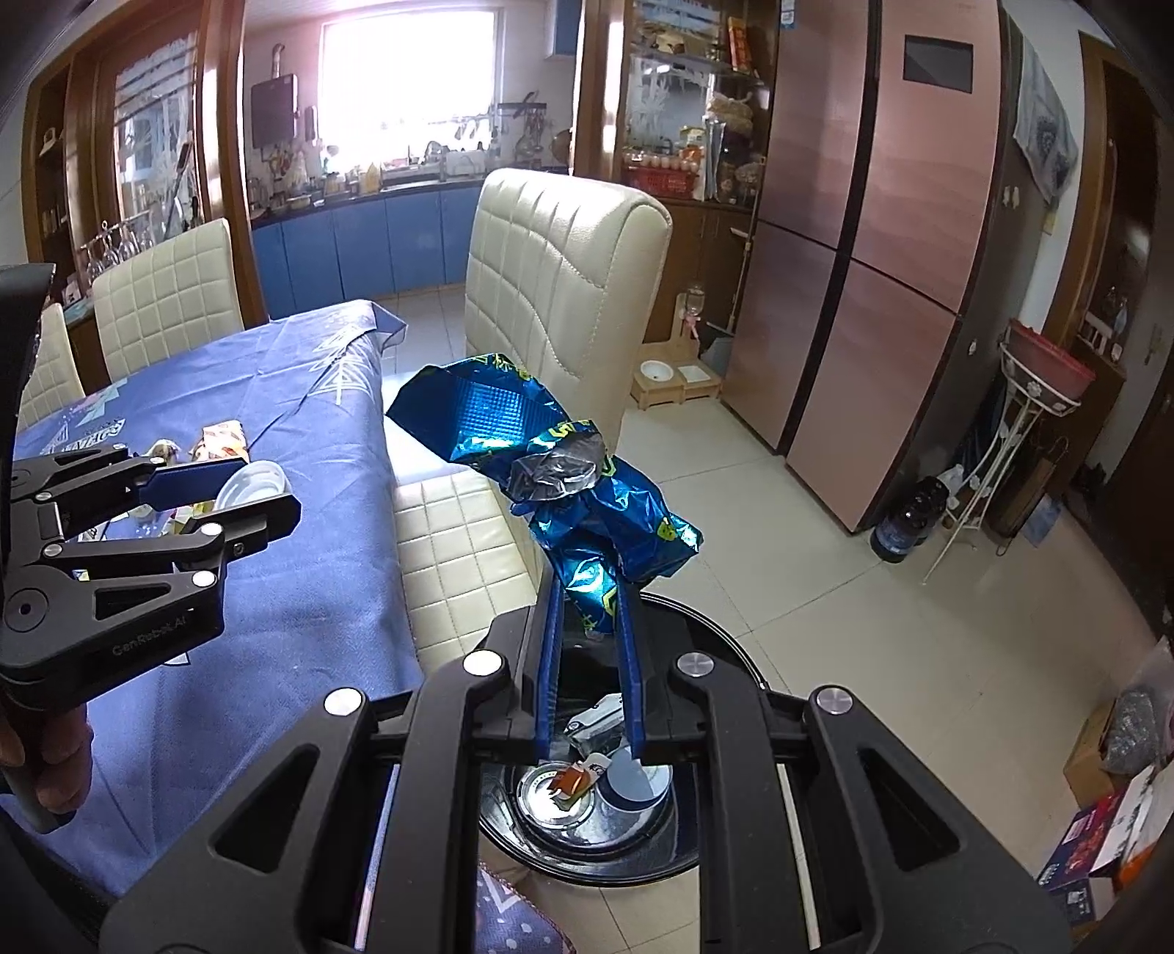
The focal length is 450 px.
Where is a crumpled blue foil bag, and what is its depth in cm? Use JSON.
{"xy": [544, 470], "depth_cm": 10.2}
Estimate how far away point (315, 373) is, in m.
0.44
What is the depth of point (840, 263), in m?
1.07
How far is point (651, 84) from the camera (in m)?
1.40
